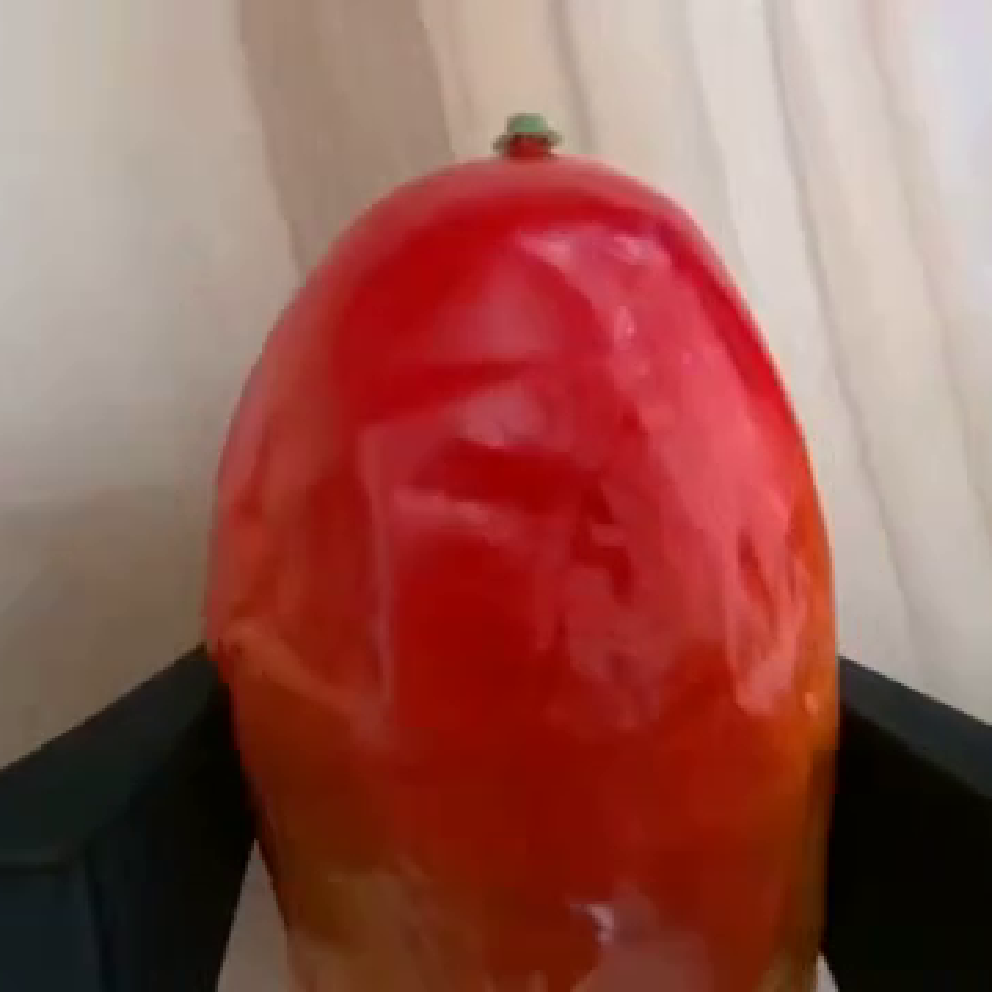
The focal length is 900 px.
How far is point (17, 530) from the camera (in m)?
0.108
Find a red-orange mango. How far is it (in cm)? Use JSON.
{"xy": [519, 552], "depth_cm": 6.8}
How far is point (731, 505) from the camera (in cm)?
7.0
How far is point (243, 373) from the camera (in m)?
0.117
